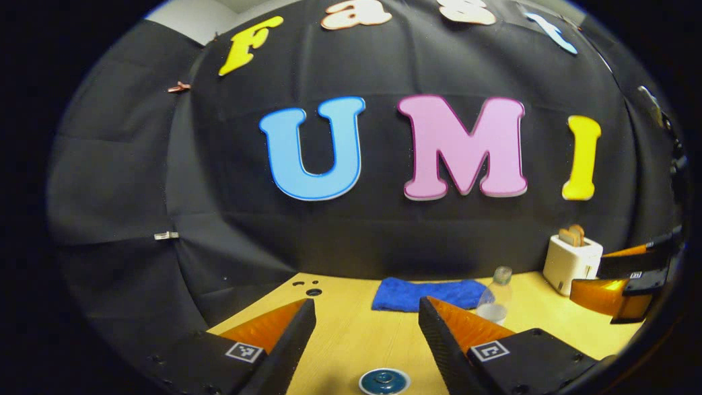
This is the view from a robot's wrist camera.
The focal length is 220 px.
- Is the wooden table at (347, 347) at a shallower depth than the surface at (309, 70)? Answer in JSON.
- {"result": true}
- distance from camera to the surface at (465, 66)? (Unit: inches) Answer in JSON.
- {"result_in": 16.9}
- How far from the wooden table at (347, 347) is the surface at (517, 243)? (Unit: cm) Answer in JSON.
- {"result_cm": 57.3}
